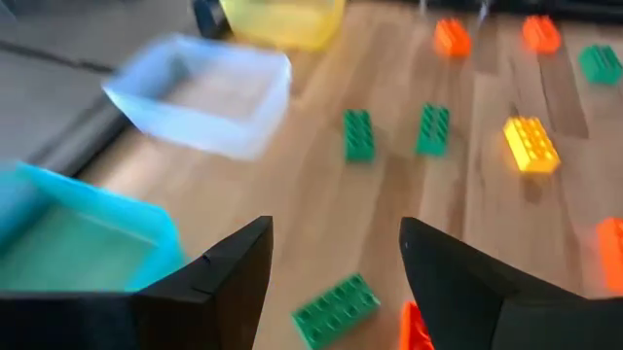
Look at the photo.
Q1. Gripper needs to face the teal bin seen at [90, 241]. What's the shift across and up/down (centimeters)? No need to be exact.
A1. You'd go 23 centimeters to the left and 11 centimeters down.

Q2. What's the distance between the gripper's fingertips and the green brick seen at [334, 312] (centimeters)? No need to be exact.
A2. About 15 centimeters from the green brick seen at [334, 312].

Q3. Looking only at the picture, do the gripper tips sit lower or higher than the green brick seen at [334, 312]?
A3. In the picture, the gripper tips appear higher than the green brick seen at [334, 312].

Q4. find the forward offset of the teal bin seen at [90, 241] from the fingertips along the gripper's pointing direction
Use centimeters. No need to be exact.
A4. About 17 centimeters, forward only.

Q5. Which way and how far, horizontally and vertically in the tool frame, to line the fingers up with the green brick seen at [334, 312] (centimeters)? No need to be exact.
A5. To line the gripper up with the green brick seen at [334, 312] in its own frame, it should move 1 centimeter to the right and 12 centimeters down.

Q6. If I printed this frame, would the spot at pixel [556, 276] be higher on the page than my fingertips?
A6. No.

